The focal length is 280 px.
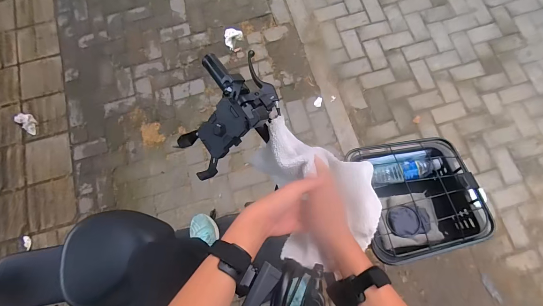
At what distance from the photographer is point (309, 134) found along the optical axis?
1541 mm

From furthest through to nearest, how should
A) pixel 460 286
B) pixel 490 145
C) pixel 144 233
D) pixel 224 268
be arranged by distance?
pixel 490 145 > pixel 460 286 > pixel 144 233 > pixel 224 268

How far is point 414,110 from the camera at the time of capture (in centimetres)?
155.7

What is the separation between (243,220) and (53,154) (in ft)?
5.513

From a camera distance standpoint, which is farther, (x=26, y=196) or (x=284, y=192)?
(x=26, y=196)

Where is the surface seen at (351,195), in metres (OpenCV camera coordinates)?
(0.163, 0.088, 0.577)

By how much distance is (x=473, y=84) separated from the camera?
1.577 m

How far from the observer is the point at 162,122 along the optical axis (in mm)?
1613

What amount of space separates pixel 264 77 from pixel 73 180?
3.955 feet

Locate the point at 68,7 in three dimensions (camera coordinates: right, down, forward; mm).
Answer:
(-1231, -879, 1710)

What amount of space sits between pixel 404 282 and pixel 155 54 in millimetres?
1811

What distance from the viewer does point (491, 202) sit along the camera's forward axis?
1.424 meters

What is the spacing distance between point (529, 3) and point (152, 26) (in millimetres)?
2250

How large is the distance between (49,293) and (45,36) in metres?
1.569

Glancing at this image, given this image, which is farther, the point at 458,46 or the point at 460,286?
the point at 458,46

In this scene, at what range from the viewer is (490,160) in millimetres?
1467

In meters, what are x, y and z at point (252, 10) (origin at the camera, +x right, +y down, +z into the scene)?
(-0.122, -0.891, 1.768)

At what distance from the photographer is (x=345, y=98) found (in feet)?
5.168

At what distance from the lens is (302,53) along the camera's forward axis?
1.669m

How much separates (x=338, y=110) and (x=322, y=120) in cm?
10.9

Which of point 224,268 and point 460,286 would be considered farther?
point 460,286

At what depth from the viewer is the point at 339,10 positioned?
1.683 meters

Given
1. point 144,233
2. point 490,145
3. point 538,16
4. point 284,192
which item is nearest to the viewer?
point 284,192
